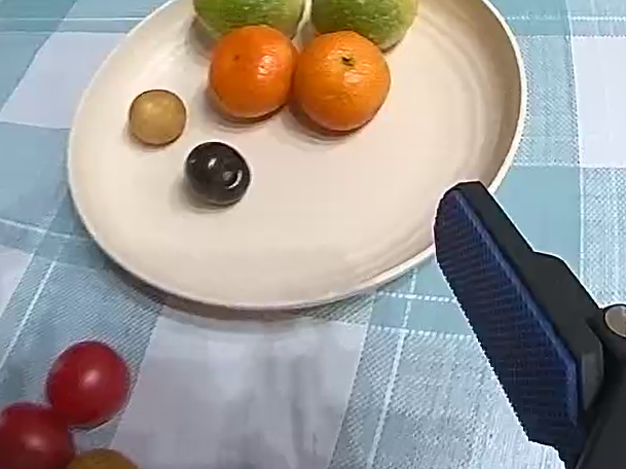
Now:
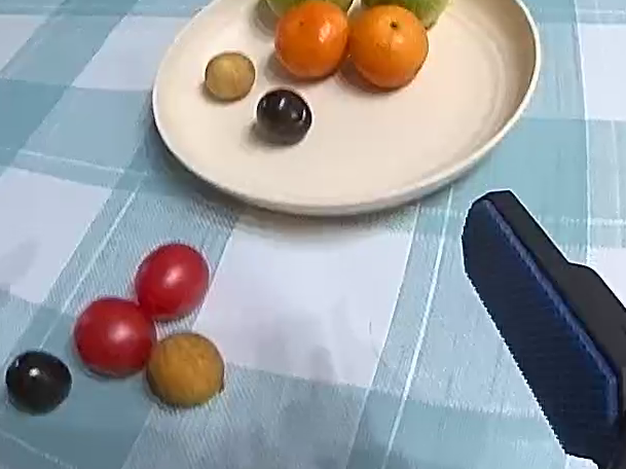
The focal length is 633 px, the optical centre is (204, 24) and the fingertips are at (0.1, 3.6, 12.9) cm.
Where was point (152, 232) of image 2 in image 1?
[74, 314]
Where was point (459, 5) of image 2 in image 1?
[430, 18]
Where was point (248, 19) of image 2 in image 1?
[181, 41]
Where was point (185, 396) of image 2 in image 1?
out of view
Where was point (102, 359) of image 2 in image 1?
out of view
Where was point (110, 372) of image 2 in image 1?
out of view
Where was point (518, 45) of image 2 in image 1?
[500, 75]
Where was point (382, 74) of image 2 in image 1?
[334, 118]
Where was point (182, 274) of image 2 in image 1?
[99, 376]
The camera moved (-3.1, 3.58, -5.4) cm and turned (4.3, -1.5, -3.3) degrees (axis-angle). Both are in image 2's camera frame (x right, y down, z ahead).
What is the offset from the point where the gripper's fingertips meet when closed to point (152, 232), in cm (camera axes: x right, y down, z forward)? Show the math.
Match in image 1: (74, 314)
Lens distortion: too large to triangulate
Depth ≈ 28.3 cm
Right of the camera ≈ -2.4 cm
Down from the camera ≈ 9.7 cm
From the fingertips = (right, down, depth) - fingertips = (-2.4, 9.7, 28.3) - (0.1, 3.6, 12.9) = (-2.5, 6.1, 15.4) cm
Would the fingertips close on that exact spot? no
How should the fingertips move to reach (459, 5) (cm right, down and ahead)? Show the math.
Match in image 1: (430, 18)
Lens distortion: large, but it mostly cancels out here
Corrected for the turn = (430, 18) rotated by (-4.3, 1.5, 3.3) degrees = (448, 79)
Parallax in y = 79 - 5 = 74 px
Pixels from centre = 79 - 24 = 55 px
Depth = (focal length × move down - pixels from centre × move ahead) / parallax = (633 × 3.58 - 55 × (-5.4)) / 74 = (2266.14 - (-297)) / 74 = 2563.14 / 74 = 34.6 cm
Right of the camera ≈ 14.8 cm
Down from the camera ≈ -1.1 cm
From the fingertips = (right, down, depth) - fingertips = (14.8, -1.1, 34.6) - (0.1, 3.6, 12.9) = (14.7, -4.7, 21.7) cm
Would the fingertips close on that exact spot? no
